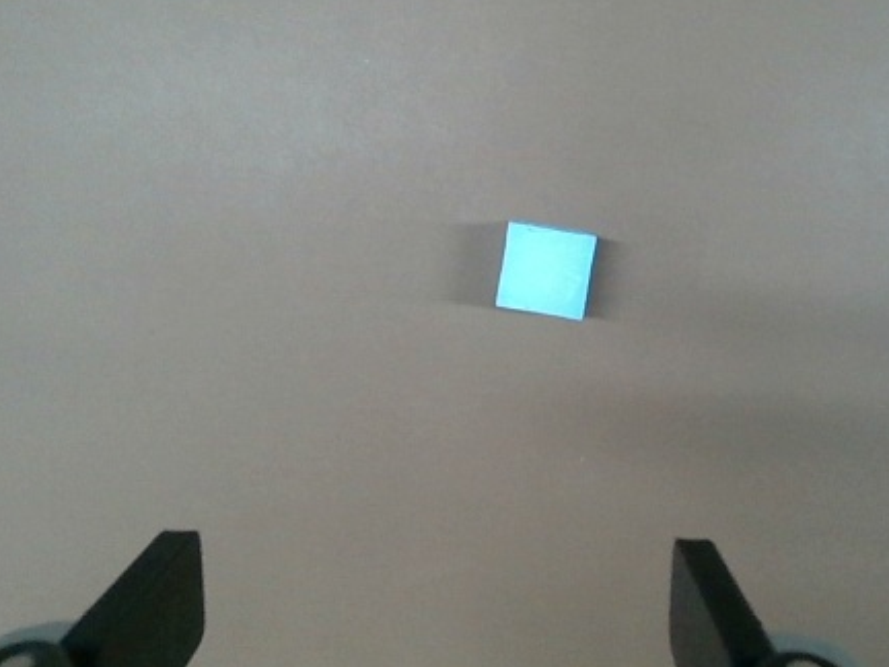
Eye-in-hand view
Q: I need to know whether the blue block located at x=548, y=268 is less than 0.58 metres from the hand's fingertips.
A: yes
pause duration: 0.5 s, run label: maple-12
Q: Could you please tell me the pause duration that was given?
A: 0.5 s
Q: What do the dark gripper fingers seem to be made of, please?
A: Possibly black plastic
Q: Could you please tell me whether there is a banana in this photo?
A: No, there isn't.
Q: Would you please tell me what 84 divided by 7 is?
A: 84 divided by 7 is 12.
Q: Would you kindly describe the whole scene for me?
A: A single light blue, square-looking block rests on a plain greyish-brown surface, with soft shadows on either side of it. Two dark gripper fingers reach in from the bottom corners, and the rest of the surface looks empty.
